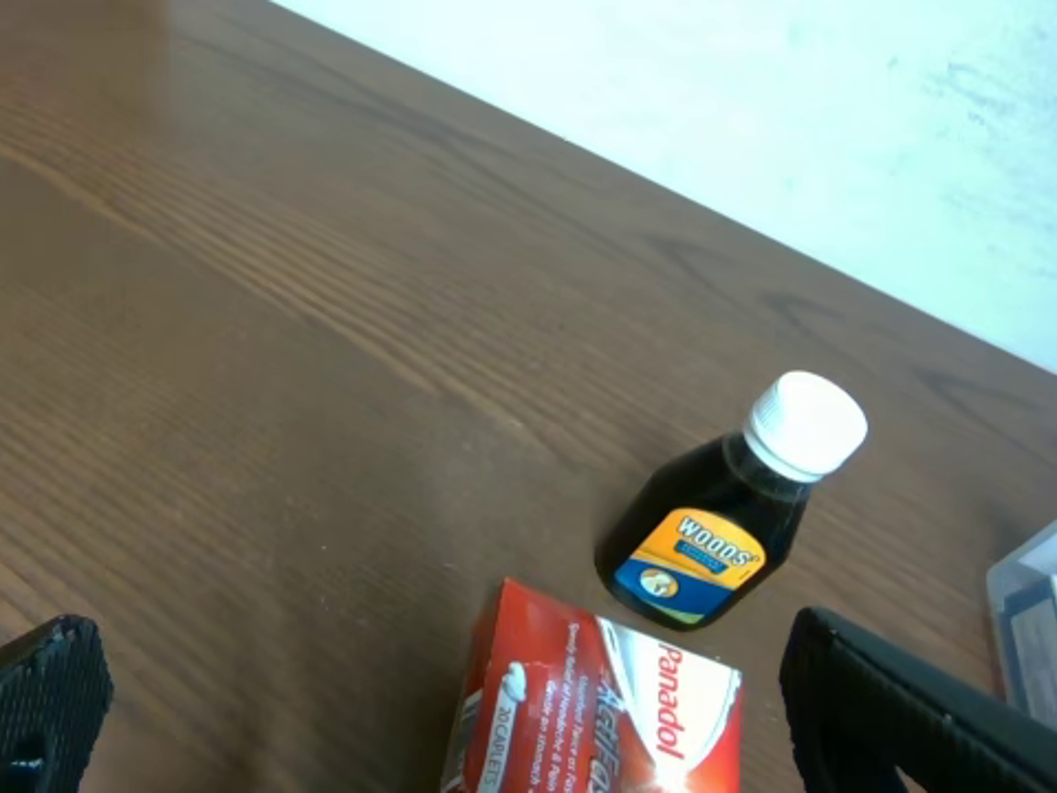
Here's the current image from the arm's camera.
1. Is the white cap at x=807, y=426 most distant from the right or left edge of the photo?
Left
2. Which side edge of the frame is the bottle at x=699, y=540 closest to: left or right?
Right
